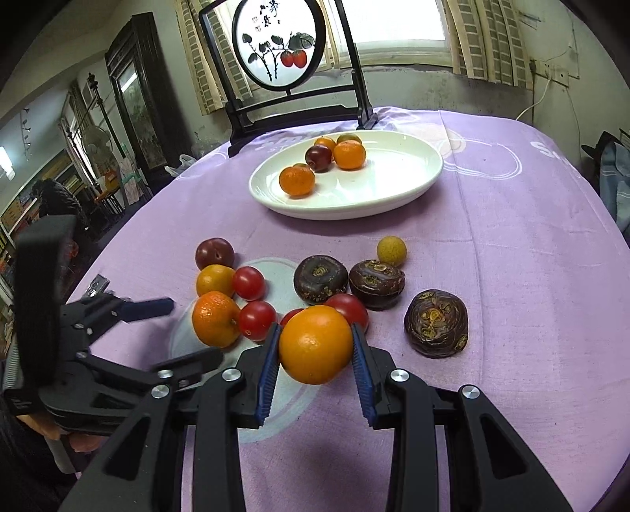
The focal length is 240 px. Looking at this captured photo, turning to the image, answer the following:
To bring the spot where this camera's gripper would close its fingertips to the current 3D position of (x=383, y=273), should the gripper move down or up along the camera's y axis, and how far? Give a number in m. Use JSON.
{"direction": "up", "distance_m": 0.033}

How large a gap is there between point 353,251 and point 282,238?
0.081 m

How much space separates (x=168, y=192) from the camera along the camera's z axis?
0.472m

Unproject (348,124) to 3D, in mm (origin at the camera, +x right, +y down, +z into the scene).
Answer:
(73, -329, 484)

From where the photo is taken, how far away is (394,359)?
144mm

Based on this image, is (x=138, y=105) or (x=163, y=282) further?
(x=138, y=105)

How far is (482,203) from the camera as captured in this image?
21.9 cm

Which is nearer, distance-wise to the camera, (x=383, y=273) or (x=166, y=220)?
(x=383, y=273)

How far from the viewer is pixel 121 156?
140.9 centimetres

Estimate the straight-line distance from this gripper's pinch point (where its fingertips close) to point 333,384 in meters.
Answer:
0.042

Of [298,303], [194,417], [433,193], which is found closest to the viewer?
[194,417]

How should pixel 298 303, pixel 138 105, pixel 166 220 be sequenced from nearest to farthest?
pixel 298 303 → pixel 166 220 → pixel 138 105

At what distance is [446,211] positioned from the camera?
8.97 inches

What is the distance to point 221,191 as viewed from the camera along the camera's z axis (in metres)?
0.394

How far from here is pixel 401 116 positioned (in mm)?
452

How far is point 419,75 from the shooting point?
71.7 cm

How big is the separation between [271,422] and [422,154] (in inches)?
13.81

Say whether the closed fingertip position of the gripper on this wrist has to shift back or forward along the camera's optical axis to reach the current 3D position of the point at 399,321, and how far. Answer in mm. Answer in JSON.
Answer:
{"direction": "forward", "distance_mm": 33}

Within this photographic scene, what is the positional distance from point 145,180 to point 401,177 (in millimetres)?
2084

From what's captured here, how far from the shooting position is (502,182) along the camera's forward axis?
0.231 metres

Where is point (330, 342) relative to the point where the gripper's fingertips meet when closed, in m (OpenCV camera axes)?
(0.005, -0.005, -0.032)

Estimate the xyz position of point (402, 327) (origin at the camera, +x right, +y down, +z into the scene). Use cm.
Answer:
(6.0, 4.1, 15.9)

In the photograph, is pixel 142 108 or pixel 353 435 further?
pixel 142 108

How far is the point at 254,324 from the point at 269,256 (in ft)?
0.312

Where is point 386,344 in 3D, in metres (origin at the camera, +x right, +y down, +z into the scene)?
(0.047, 0.051, 0.153)

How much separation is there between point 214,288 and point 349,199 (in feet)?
0.575

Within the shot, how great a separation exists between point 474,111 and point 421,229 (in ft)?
3.300
